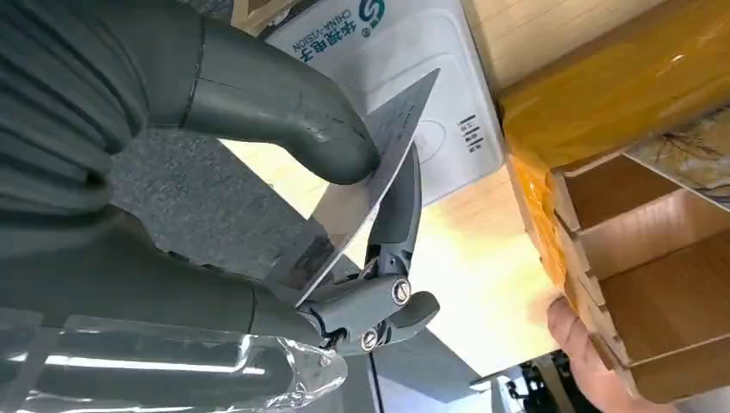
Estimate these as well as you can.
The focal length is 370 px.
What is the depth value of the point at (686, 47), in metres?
0.158 m
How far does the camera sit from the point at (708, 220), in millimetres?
223 mm
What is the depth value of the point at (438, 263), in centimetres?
32.3 cm
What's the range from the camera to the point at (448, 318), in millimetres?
407 mm
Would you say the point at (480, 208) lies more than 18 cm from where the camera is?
yes
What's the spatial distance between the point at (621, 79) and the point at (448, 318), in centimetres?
30.1 cm
